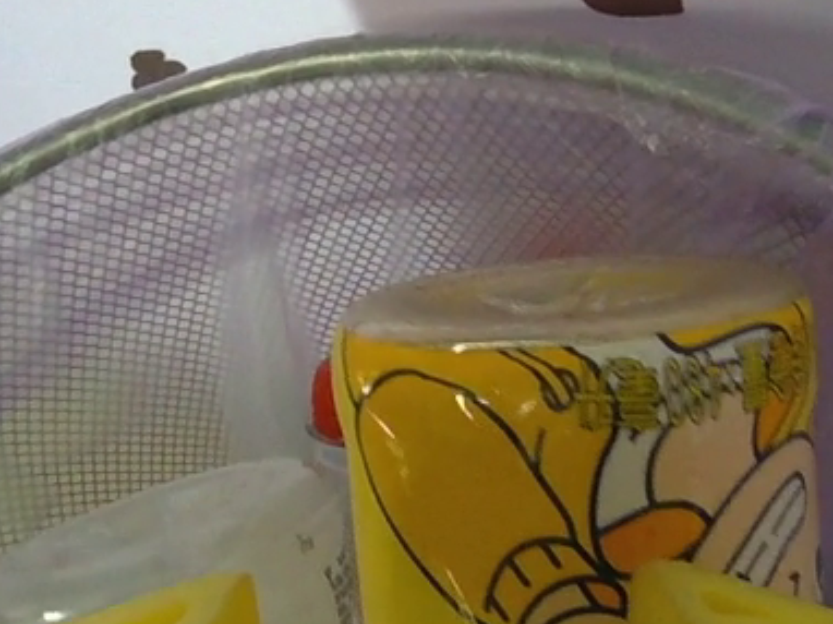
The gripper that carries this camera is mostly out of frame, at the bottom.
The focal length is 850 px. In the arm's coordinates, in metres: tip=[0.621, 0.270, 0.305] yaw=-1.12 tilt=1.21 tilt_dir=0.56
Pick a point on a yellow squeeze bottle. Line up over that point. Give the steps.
Yellow squeeze bottle: at (574, 448)
Where the gripper would land: (443, 607)
Gap right in the image ~ 0.018 m
Gap up in the image ~ 0.011 m
Image right, in the arm's axes = (cos(yaw), sin(yaw)) = (cos(-1.12), sin(-1.12)) = (0.436, -0.900)
Image up, in the arm's axes = (-sin(yaw), cos(yaw)) = (0.900, 0.436)
Move = gap right * image right + gap up * image up = 0.018 * (0.436, -0.900) + 0.011 * (0.900, 0.436) = (0.018, -0.011) m
New position = tip + move = (0.621, 0.270) + (0.018, -0.011) = (0.639, 0.259) m
Distance to move = sqrt(0.018**2 + (-0.011)**2) = 0.021 m
Lined up before moving (within 0.02 m)? 0.021 >= 0.02, so no
